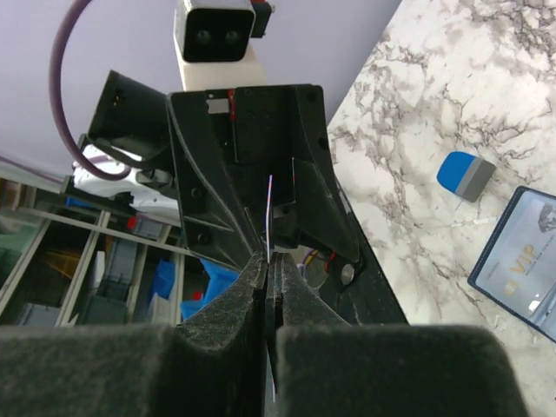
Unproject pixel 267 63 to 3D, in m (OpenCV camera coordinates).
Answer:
(-0.020, -0.272, 0.711)

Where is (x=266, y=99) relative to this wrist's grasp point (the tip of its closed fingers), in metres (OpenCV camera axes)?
(-0.006, -0.090, 0.097)

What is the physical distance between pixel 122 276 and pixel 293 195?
2109mm

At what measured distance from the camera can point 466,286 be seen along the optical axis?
0.36 m

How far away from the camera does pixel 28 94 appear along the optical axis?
0.68 m

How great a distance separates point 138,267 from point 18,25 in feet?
5.93

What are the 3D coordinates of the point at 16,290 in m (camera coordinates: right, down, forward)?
(-1.343, 0.423, 1.962)

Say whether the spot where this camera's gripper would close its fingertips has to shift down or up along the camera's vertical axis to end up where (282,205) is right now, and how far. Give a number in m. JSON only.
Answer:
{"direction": "up", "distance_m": 0.022}

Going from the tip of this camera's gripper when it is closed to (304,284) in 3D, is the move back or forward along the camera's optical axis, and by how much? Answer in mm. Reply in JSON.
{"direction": "back", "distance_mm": 45}

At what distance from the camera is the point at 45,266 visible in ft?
6.89

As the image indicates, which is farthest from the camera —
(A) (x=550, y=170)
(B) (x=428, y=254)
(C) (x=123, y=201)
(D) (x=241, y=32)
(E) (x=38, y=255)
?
(E) (x=38, y=255)

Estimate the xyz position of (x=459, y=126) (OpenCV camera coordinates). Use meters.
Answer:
(0.211, -0.096, 0.431)

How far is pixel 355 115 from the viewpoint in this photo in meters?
0.67

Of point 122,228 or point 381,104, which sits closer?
point 381,104

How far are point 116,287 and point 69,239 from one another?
1.510 ft

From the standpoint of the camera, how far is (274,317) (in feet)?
0.27

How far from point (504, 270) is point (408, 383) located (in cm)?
34.5

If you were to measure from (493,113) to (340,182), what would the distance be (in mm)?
285

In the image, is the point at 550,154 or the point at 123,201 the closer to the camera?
the point at 550,154

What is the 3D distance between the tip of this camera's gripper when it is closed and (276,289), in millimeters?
49

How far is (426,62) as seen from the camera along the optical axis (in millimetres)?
521

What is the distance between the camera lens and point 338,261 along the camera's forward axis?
56.3cm

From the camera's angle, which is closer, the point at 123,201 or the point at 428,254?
the point at 428,254

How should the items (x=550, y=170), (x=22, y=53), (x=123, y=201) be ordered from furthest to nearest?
(x=22, y=53) → (x=123, y=201) → (x=550, y=170)

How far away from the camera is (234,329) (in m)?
0.07

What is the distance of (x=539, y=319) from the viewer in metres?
0.28

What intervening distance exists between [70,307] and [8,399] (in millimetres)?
2184
